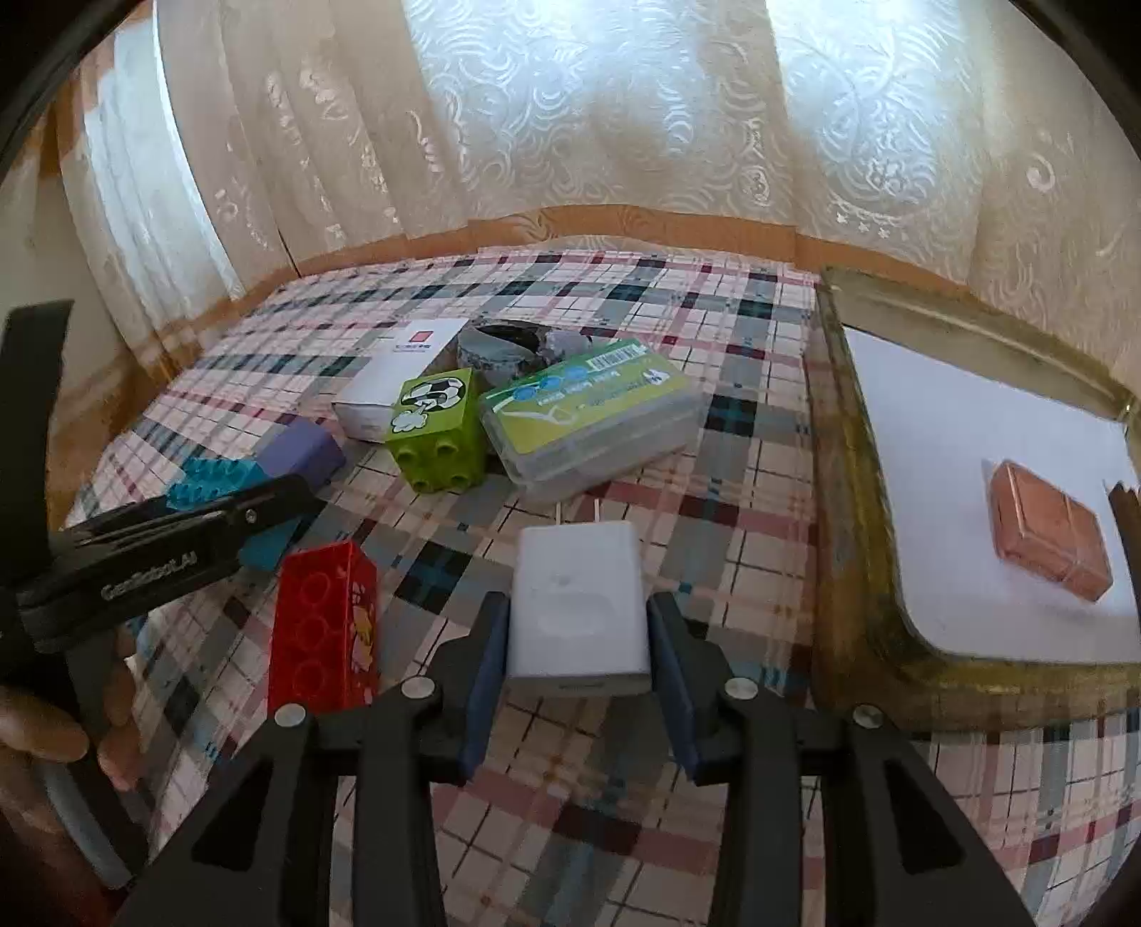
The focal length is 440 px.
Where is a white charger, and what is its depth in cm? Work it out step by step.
Position in the image: (576, 639)
Endpoints: (511, 609), (645, 607)
Apparent span = √((645 − 511)² + (609 − 607)²) = 134 px
True span ≈ 3.4 cm
Depth = focal length × true span / apparent span = 440 × 3.4 / 134 = 11.2 cm
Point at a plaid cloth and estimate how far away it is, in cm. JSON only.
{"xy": [576, 822], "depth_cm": 9.0}
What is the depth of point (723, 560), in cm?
13.7
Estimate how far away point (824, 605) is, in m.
0.112
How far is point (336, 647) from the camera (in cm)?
11.1
